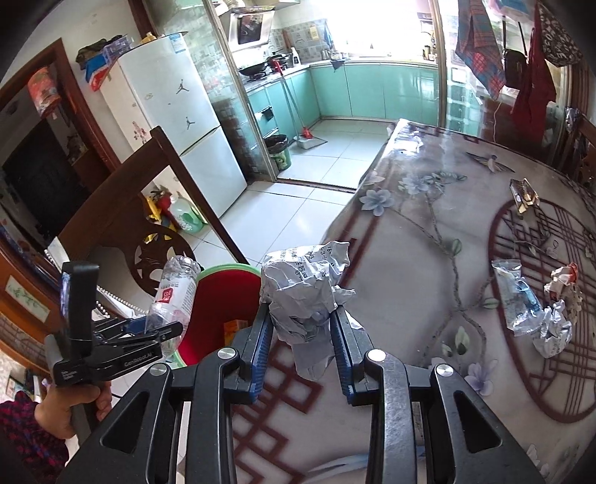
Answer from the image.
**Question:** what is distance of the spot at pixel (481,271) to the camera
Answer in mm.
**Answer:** About 233 mm

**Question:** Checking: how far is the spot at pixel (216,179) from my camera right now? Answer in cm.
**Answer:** About 156.7 cm

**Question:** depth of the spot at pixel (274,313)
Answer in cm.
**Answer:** About 11.3 cm

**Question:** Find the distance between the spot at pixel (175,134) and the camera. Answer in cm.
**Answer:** About 115.8 cm

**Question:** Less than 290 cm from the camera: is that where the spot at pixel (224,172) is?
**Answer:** Yes

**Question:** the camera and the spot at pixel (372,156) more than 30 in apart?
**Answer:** Yes

